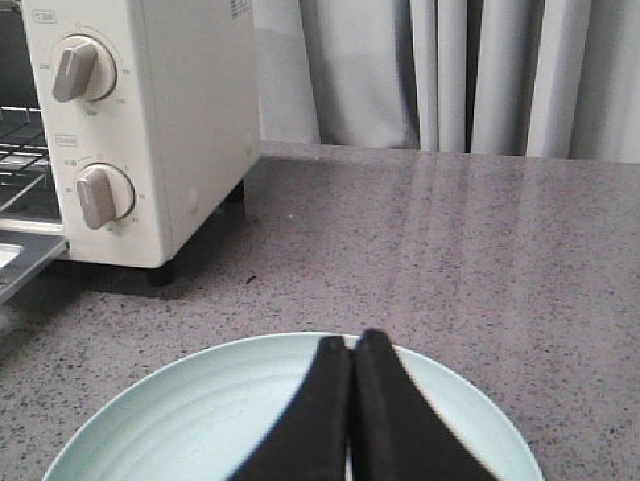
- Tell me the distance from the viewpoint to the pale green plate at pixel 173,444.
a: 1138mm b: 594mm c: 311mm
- c
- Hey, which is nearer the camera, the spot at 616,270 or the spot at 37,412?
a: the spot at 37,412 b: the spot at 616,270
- a
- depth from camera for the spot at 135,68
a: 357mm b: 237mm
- a
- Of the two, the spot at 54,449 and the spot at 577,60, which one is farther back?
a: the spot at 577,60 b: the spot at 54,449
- a
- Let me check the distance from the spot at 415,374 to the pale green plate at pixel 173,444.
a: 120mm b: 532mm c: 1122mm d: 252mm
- a
